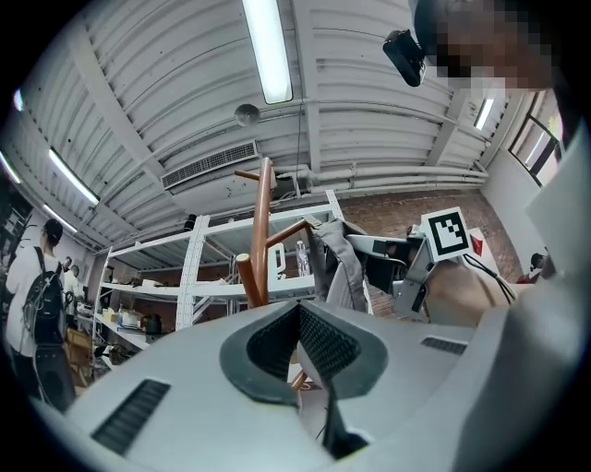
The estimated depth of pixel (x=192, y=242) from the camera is 850 millimeters.
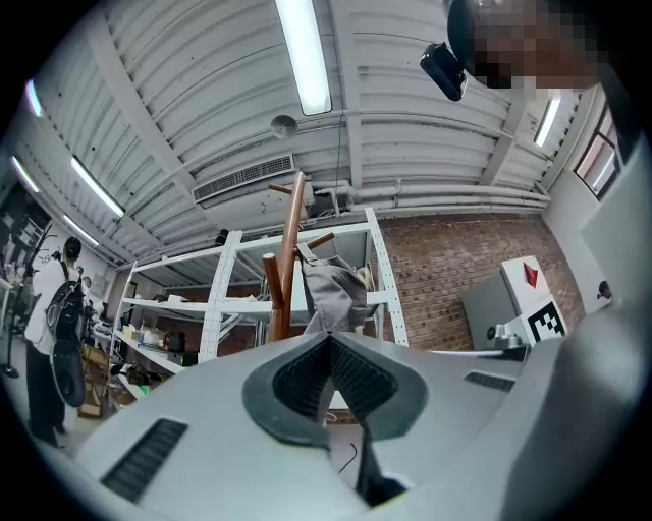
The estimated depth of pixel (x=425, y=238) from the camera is 1544 millimeters.
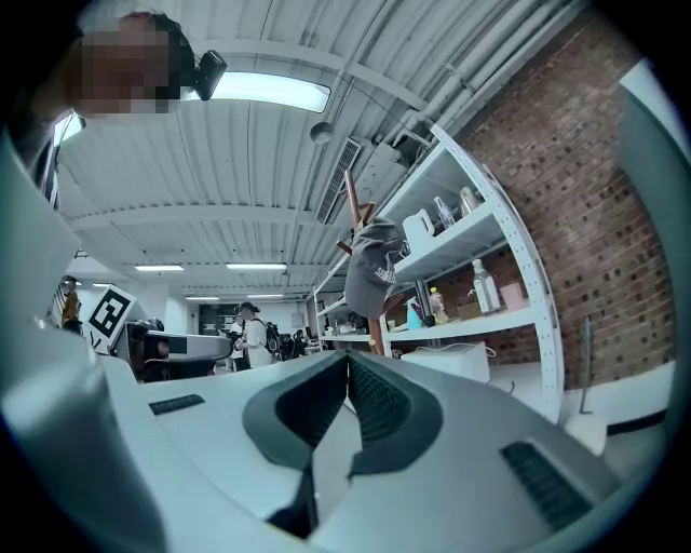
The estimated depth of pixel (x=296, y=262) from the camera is 4125 millimeters.
